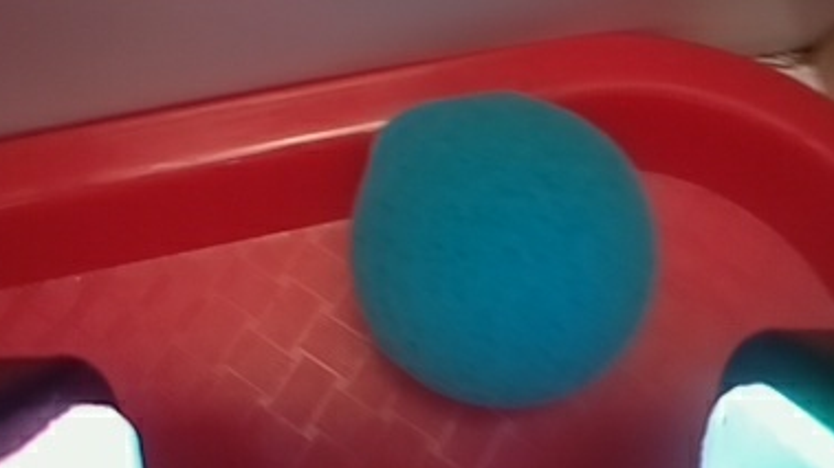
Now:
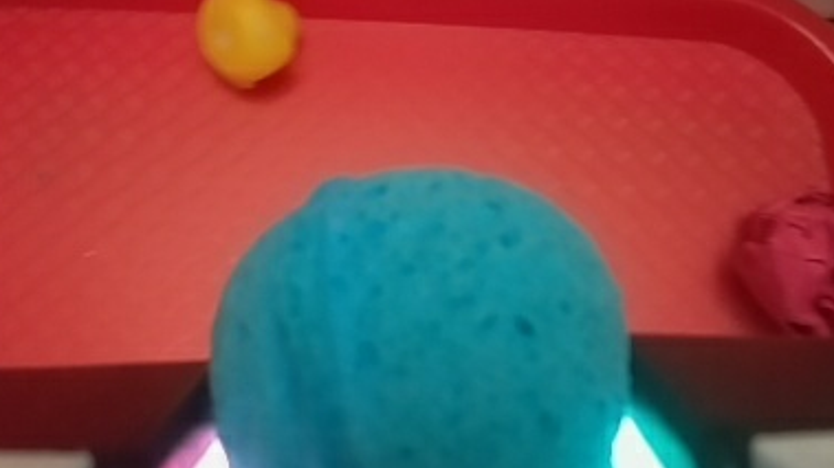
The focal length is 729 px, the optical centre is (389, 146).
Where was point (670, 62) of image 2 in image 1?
hidden
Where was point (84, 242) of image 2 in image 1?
out of view
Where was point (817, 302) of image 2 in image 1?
out of view
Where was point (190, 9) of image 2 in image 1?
out of view
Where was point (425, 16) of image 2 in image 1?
out of view
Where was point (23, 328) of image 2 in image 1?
out of view
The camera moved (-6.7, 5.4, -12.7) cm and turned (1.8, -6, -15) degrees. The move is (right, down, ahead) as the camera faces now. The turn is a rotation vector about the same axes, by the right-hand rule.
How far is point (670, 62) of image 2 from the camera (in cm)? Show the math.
Match in image 1: hidden, so can't triangulate
Depth by eye ≈ 24.5 cm
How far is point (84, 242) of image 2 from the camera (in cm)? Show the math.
Match in image 1: out of view, so can't triangulate
Depth by eye ≈ 21.7 cm
